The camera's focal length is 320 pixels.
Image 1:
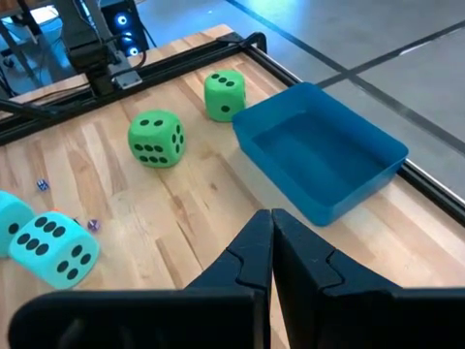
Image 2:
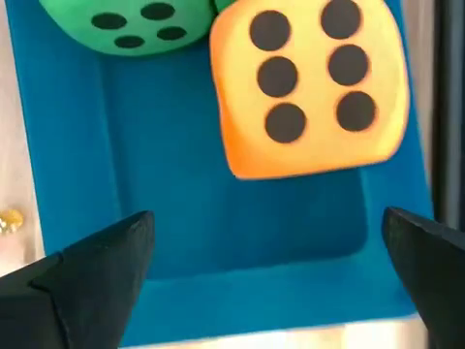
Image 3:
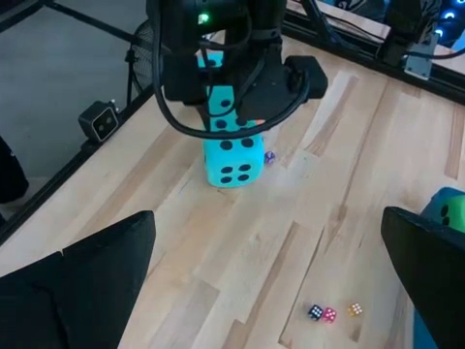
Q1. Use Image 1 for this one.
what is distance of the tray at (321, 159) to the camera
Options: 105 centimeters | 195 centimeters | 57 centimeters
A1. 57 centimeters

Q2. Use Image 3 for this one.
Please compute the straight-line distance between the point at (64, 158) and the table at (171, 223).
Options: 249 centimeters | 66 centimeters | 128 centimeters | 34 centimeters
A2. 128 centimeters

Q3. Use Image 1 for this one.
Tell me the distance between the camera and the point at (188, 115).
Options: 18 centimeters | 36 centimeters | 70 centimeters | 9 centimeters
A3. 70 centimeters

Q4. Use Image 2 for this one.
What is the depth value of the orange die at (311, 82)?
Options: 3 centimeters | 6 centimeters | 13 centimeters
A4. 13 centimeters

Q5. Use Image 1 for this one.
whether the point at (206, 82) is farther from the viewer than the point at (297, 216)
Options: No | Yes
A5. Yes

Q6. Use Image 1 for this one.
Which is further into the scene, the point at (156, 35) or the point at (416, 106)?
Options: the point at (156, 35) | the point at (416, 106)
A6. the point at (156, 35)

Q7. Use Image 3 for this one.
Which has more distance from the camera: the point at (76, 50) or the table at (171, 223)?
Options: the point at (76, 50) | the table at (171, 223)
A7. the point at (76, 50)

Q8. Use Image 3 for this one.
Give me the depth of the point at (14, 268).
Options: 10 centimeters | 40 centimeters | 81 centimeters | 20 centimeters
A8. 40 centimeters

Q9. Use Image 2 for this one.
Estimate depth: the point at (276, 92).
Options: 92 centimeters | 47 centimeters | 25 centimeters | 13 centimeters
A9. 13 centimeters

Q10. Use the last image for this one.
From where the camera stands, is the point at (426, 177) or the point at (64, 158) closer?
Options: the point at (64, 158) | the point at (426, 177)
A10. the point at (426, 177)

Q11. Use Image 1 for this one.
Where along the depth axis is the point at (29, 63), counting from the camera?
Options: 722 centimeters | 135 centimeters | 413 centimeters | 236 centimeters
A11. 236 centimeters

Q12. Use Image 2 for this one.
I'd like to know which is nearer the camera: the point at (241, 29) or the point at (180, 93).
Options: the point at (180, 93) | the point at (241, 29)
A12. the point at (241, 29)

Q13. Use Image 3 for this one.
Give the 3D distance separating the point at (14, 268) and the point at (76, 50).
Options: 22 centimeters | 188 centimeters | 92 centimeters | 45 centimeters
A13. 188 centimeters

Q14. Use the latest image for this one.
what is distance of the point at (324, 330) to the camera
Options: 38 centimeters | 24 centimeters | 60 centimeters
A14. 38 centimeters

